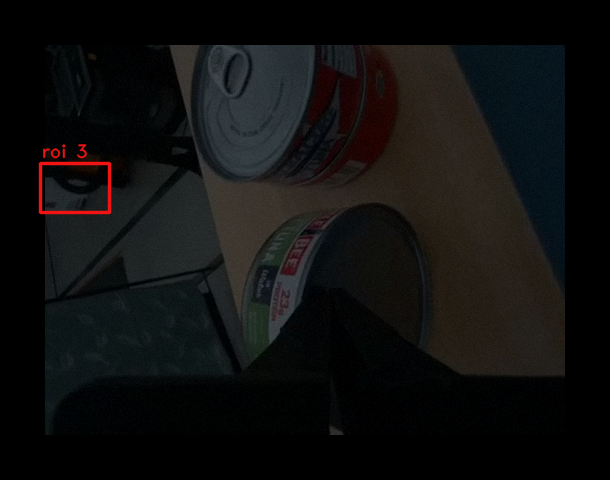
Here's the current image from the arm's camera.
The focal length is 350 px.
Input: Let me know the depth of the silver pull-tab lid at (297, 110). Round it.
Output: Maybe 0.13 metres.
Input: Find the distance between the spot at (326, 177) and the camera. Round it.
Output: The depth is 0.17 metres.
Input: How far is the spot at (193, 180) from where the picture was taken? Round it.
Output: I'd estimate 2.08 metres.
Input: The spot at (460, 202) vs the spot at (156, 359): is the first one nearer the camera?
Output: Yep.
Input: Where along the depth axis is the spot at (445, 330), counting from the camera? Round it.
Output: It's roughly 0.16 metres from the lens.
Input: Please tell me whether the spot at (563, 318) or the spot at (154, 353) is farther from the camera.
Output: It would be the spot at (154, 353).
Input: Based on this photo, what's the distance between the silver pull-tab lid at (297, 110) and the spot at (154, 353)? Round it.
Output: Around 1.63 metres, point to point.
